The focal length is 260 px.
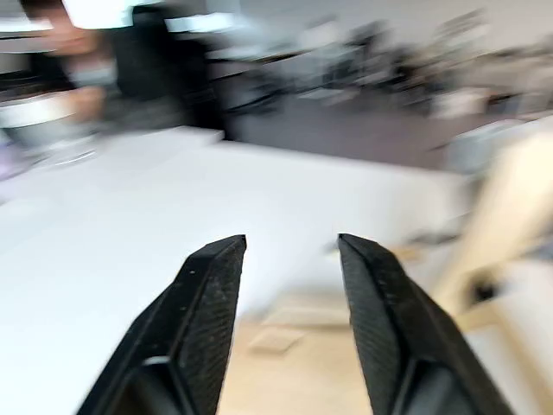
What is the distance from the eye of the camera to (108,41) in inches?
33.29

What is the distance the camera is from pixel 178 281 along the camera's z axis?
0.065 meters

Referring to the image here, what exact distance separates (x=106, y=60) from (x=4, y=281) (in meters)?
0.816

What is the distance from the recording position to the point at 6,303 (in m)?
0.332

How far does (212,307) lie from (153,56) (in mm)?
1074

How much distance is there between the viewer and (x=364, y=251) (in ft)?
0.252

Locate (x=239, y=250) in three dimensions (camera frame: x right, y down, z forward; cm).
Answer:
(-1.6, 0.9, 9.3)

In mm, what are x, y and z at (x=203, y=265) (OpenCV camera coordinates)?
(-21, 11, 70)

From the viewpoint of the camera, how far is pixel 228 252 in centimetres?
8.1

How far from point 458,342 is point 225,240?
6.9cm

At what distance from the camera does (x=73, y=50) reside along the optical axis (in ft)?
2.696

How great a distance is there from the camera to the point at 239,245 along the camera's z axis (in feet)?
0.303

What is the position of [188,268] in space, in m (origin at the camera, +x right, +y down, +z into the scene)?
(-0.025, 0.012, 0.069)

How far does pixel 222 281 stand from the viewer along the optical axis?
7.5 cm

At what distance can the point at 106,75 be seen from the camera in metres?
0.875
